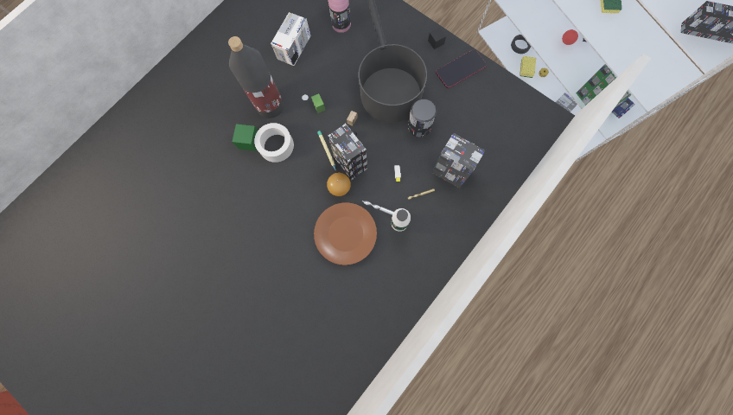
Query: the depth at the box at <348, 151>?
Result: 97.7cm
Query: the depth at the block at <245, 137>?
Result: 110.7cm
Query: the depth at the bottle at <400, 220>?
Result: 98.3cm
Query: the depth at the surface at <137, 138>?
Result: 117.7cm
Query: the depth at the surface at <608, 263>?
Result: 175.7cm
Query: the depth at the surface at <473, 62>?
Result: 120.2cm
